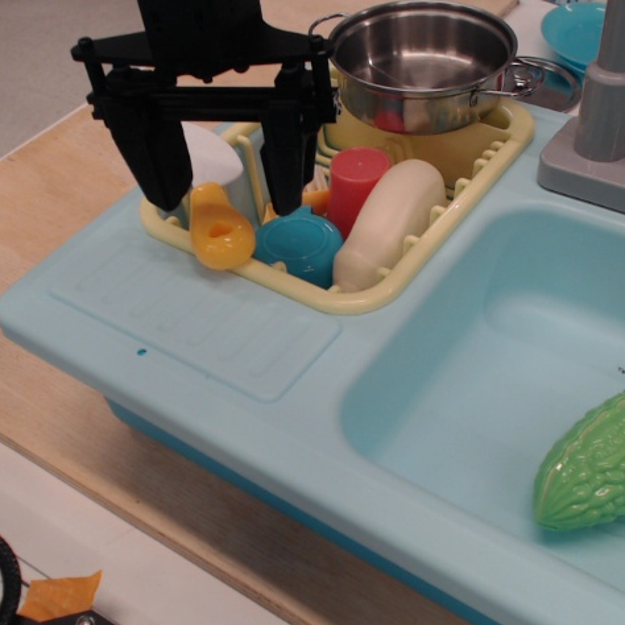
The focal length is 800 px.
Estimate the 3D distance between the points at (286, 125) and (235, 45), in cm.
3.5
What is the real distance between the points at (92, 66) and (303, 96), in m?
0.084
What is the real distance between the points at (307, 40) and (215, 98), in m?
0.042
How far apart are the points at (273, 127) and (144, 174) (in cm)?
6.4
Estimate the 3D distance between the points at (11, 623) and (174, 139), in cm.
19.3
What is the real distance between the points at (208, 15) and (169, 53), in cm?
2.3
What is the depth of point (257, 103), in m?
0.301
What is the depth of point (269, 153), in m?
0.303
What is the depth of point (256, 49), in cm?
28.9
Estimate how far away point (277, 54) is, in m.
0.284
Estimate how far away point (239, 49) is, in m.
0.290
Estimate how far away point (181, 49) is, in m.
0.286
